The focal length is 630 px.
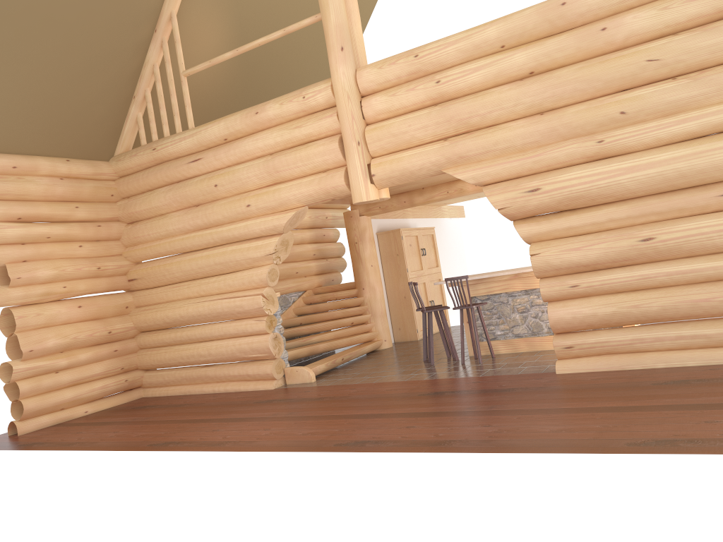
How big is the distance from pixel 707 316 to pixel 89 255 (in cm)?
955

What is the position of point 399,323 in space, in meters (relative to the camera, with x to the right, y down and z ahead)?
(0.83, 1.13, 13.47)

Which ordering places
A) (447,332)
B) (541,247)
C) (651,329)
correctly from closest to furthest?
(651,329), (541,247), (447,332)

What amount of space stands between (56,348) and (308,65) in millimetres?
8341

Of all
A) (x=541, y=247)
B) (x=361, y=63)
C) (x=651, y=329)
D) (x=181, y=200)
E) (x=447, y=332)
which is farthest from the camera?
(x=181, y=200)

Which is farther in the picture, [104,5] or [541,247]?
[104,5]

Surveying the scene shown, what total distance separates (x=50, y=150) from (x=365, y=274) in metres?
6.15

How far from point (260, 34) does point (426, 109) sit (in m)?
5.99

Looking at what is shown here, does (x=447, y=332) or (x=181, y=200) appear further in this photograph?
(x=181, y=200)

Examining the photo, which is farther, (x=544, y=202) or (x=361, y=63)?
(x=361, y=63)

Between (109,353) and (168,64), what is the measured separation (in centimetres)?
515

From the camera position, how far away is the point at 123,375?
11.3m

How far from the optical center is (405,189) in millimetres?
11909

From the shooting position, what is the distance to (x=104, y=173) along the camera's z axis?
11.4 meters

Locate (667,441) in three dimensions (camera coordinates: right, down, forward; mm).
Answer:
(2271, 1265, 4646)

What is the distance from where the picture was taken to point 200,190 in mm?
10454

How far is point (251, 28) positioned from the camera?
12558 millimetres

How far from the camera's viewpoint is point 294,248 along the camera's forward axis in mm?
13018

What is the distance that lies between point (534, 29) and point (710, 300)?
377 centimetres

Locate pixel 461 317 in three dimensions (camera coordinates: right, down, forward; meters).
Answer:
(1.51, 0.71, 9.48)

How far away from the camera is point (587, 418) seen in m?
5.57

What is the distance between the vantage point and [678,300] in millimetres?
6956

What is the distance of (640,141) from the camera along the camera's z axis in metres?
7.10
